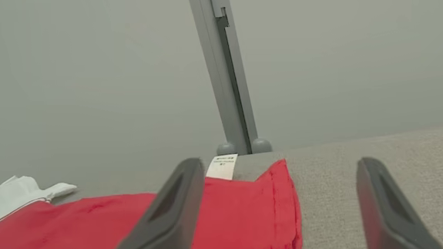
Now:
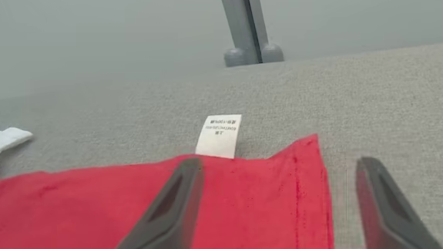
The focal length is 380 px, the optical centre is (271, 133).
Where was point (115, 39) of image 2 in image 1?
[114, 137]
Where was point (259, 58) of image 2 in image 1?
[249, 151]
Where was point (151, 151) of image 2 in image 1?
hidden
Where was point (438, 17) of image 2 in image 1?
[406, 112]
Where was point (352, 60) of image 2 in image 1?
[339, 147]
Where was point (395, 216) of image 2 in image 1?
on the gripper
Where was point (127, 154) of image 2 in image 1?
hidden
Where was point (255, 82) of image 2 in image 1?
[257, 167]
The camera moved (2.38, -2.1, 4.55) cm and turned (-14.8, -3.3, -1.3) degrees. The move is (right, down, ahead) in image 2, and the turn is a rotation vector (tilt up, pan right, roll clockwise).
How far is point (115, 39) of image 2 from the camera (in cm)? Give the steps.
Match in image 1: (114, 137)
Lens distortion: small
With the camera's turn undone = (114, 137) rotated by (14.8, 3.3, 1.3) degrees = (136, 34)
Parallax in x = 136 - 115 = 21 px
Pixels from centre = 136 - 271 = -135 px
Depth = (focal length * move right - pixels from centre * move ahead) / parallax = (380 * 2.38 - (-135) * 4.55) / 21 = (904.4 - (-614.25)) / 21 = 1518.65 / 21 = 72.3 cm
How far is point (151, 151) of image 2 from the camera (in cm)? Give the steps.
Match in image 1: hidden, so can't triangulate
Depth: about 28.6 cm
